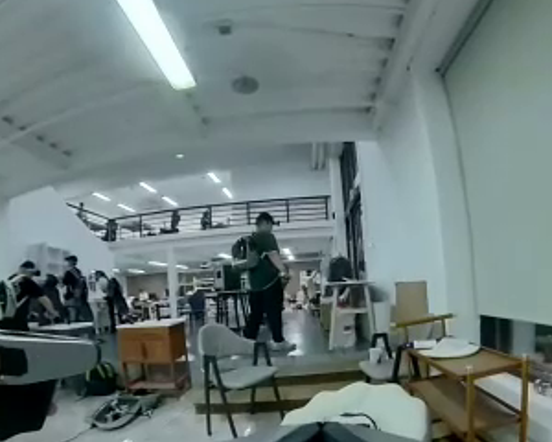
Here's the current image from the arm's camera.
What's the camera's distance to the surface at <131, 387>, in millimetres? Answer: roughly 2559 millimetres
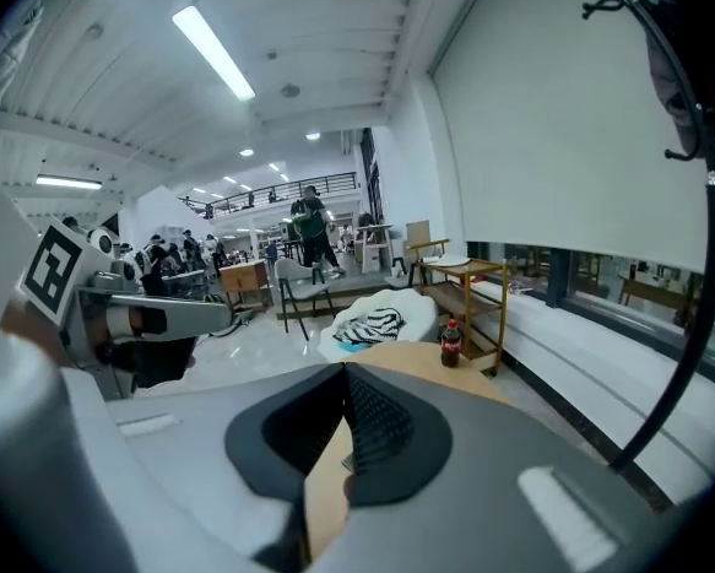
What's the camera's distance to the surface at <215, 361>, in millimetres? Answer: roughly 1533 millimetres
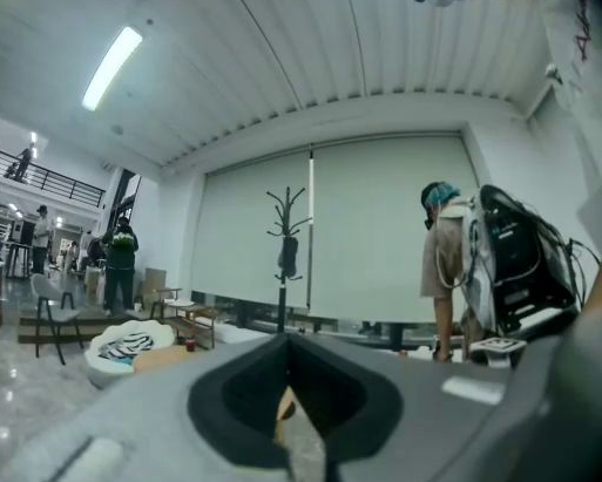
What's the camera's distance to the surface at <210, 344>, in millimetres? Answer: roughly 1670 millimetres
